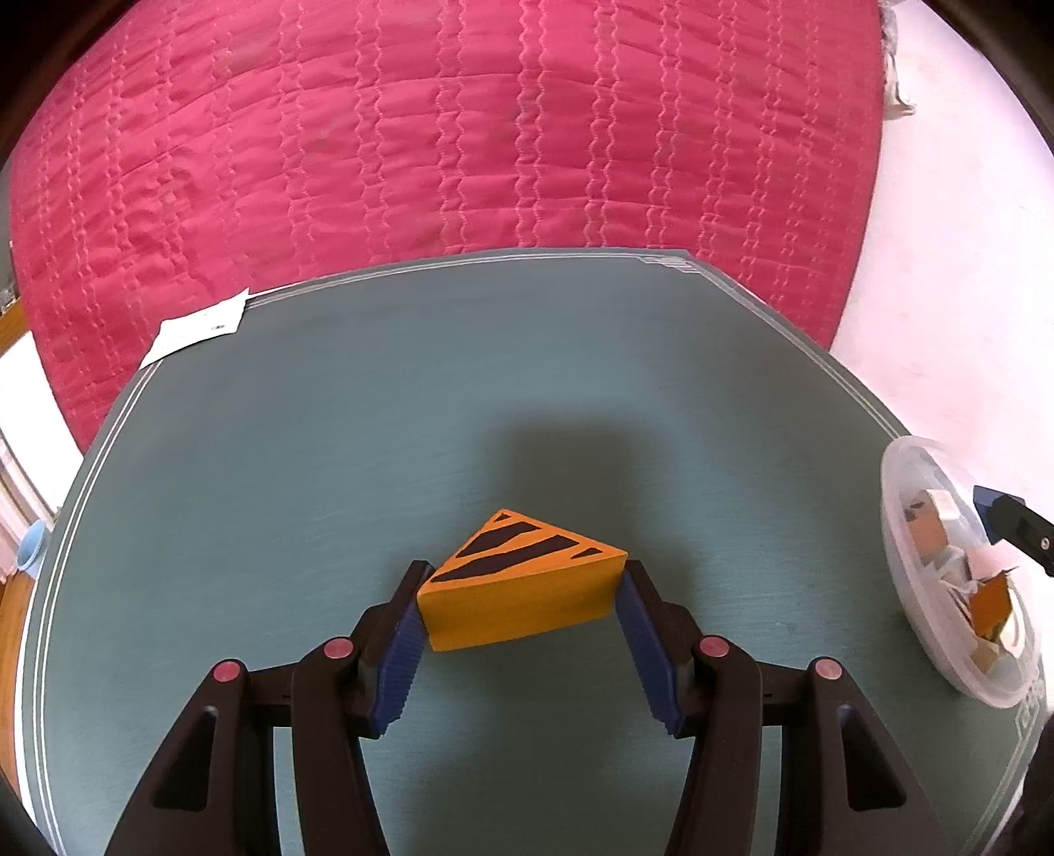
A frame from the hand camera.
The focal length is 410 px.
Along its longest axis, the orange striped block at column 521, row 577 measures 6 cm.
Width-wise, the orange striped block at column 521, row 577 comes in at 4 cm.
